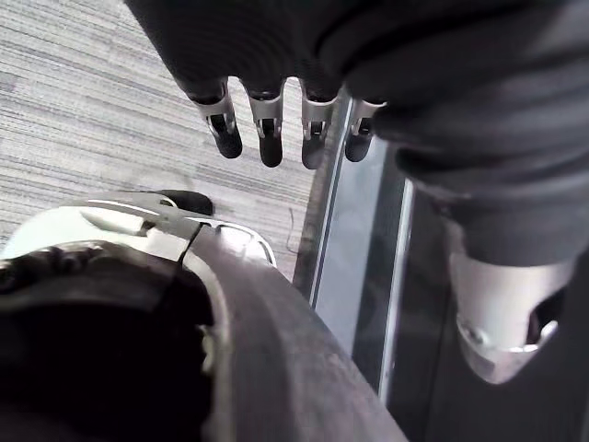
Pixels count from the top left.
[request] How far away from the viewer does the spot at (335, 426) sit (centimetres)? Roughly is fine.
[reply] 7cm
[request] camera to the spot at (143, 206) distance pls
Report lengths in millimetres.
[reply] 184mm
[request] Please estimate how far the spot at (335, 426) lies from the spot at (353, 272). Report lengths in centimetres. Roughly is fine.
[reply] 50cm
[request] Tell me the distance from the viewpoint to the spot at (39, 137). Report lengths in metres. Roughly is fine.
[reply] 0.49m
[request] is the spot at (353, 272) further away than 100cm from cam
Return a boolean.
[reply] False
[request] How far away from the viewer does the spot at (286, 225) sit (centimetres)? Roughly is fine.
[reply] 66cm
